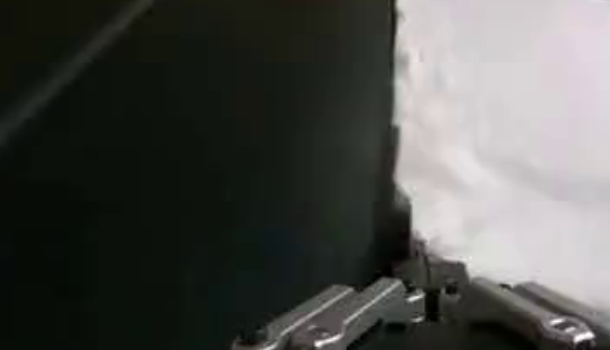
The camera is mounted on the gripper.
Q1. Need the farther of the spot at (519, 118) and the spot at (292, 155) from the camera.
A1. Farther: the spot at (519, 118)

Q2. Give me the range from the camera to the spot at (77, 108).
A2. Roughly 32.2 cm.

Q3. In this picture, how far from the camera is the spot at (408, 56)?
A3. Looks like 42.0 cm.

